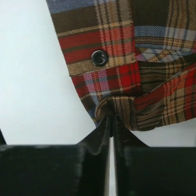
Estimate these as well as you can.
So how far away from us is the point at [120, 41] in this picture, in cm? 11.0 centimeters
Tell me: the dark button seen at [99, 57] or the point at [56, 171], which is nearer the camera? The point at [56, 171]
Is the separation between the point at [117, 95] and the camera under 20 centimeters? Yes
Depth-wise, the point at [137, 143] or the point at [175, 10]: which comes first? The point at [137, 143]
Depth order question: does the point at [56, 55] come after the point at [161, 6] going away from the camera? Yes
Measure the straight-line distance from the dark button seen at [99, 57] to the point at [137, 143]. [cm] 6.6 centimeters
